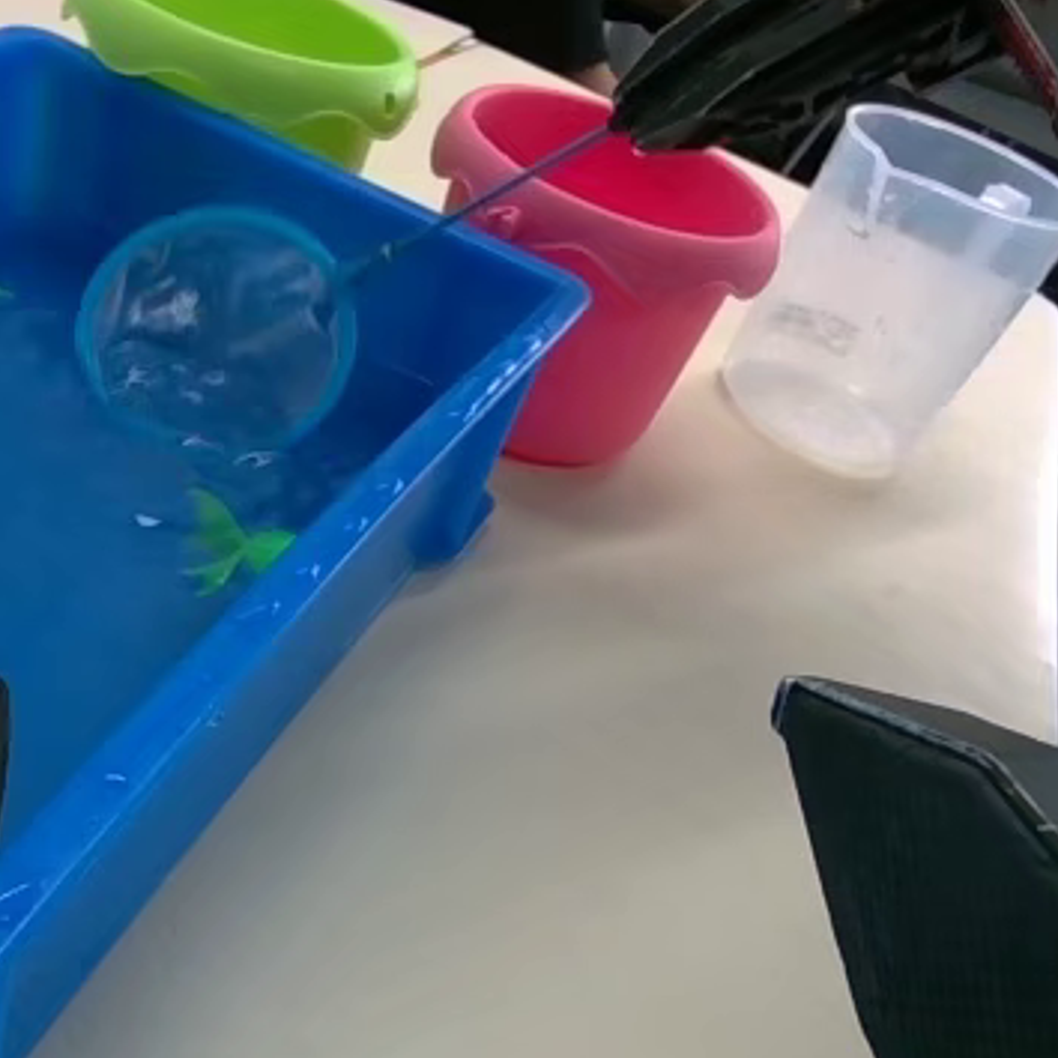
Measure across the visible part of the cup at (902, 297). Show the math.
Actual span ≈ 13.2 cm
Endpoints: (819, 464), (982, 138)
Span in the image = √((982 − 819)² + (464 − 138)²) = 364 px
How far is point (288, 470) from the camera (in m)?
0.321
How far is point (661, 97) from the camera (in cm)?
31.2
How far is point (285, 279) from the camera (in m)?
0.314
